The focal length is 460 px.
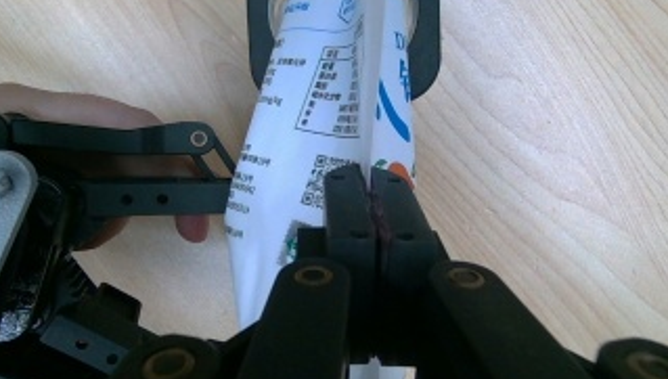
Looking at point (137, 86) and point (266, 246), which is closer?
point (266, 246)

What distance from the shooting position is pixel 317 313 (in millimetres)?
64

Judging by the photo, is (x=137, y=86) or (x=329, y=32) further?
(x=137, y=86)

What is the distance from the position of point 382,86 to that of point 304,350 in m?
0.080

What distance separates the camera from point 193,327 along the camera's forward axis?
26.9 centimetres

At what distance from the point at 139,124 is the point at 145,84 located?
10.5 centimetres

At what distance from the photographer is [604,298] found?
0.271m

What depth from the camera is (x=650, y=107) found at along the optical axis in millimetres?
260

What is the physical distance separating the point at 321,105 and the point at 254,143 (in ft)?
0.087

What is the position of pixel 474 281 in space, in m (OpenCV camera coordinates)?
(0.022, 0.015, 0.073)

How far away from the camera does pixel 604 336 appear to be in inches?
10.75

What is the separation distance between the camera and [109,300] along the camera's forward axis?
0.138 meters

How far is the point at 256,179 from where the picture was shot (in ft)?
0.471

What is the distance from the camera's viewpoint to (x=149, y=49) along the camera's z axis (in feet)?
0.834

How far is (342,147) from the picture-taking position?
0.131 metres

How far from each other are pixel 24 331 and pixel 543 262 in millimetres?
254

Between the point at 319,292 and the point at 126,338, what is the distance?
8.5cm

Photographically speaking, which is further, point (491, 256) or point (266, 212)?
point (491, 256)

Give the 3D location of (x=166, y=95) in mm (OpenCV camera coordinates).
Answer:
(-96, -54, 257)

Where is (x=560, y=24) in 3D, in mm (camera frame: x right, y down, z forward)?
(126, -92, 255)

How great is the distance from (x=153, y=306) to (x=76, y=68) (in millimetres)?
146
